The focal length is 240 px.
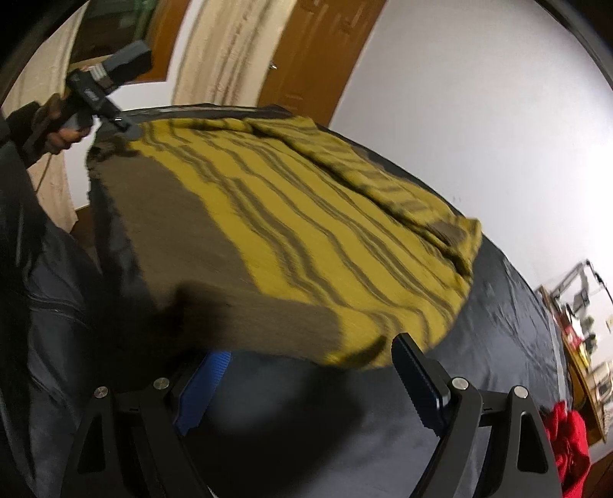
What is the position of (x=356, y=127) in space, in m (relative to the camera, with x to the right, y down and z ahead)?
(0.368, -1.130, 1.652)

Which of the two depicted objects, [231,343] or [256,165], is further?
[256,165]

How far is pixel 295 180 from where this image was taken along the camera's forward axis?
0.872ft

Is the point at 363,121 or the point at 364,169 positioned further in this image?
the point at 363,121

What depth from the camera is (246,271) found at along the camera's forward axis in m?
0.151

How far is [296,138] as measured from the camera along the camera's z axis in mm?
359

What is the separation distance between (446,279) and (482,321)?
0.076 metres

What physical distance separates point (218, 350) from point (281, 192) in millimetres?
184

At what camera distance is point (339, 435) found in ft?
0.348

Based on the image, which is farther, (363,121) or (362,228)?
(363,121)

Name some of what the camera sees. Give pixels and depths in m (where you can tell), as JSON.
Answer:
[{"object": "red garment", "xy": [566, 440]}, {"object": "pale curtain", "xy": [218, 50]}, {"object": "plain white wall", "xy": [478, 114], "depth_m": 1.031}]

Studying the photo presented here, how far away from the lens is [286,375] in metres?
0.123

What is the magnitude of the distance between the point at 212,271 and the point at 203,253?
0.68 inches

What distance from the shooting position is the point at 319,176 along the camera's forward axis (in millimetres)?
297

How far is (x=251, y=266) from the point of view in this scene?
0.155 metres

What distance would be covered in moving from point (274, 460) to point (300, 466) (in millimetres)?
13

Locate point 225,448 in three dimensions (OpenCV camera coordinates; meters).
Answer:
(-0.040, 0.084, 0.082)

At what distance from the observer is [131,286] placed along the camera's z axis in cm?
11.2
